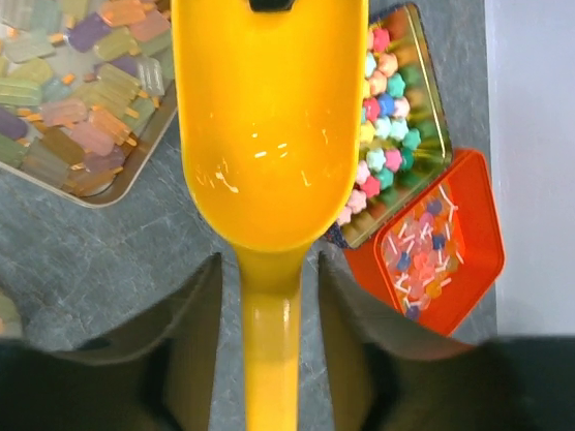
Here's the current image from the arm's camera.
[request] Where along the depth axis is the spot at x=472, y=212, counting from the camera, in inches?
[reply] Approximately 20 in
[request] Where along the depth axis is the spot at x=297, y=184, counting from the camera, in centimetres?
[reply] Approximately 15 cm
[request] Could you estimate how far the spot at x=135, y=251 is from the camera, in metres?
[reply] Approximately 0.31 m
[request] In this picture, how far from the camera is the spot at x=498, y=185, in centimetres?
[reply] Approximately 59 cm
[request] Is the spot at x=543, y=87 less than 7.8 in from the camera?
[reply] No
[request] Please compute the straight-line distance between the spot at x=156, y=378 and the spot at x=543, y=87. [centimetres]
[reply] Approximately 58 cm
